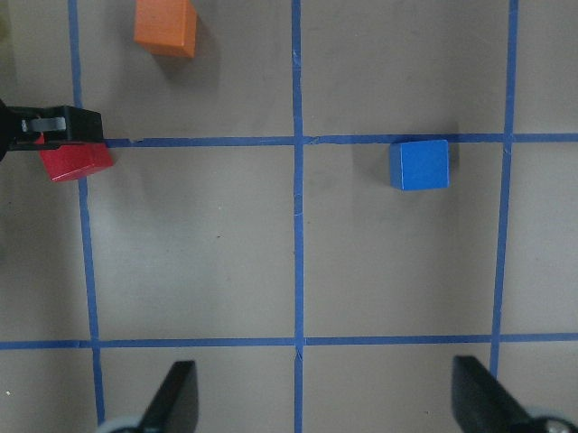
1. From where this photo was taken, how far away is the surface at 77,380 in mm? A rough figure will do. Write numbers in words.
Five hundred twelve millimetres.
2. does the surface at 102,298 sit closer to the lens than the surface at 66,151 does
Reply YES or NO.
NO.
3. Please tell me the depth of the surface at 52,51 as seen from the camera. Report lengths in mm. A rough figure will do. Write numbers in words.
Four hundred sixty millimetres.
4. Give the depth of the surface at 29,349 relative to the camera. Report lengths in mm. A rough figure will do. Write numbers in words.
Five hundred six millimetres.
5. Taking 200 millimetres as the threshold, is the surface at 114,50 beyond it from the camera? Reply YES or NO.
YES.
6. Can you tell how far the surface at 34,312 is from the camera in mm? A rough figure will do. Write numbers in words.
Five hundred millimetres.
7. What distance is there between the surface at 34,312 and the surface at 29,349 in mm? A rough figure will do. Write numbers in words.
Forty-nine millimetres.
